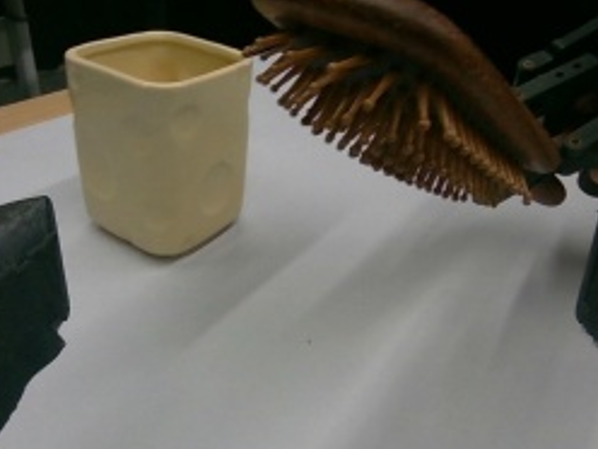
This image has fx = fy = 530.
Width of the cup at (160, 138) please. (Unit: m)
0.098 metres
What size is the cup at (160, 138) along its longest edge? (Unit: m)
0.139 metres
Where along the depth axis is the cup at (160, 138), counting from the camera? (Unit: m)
0.264 metres
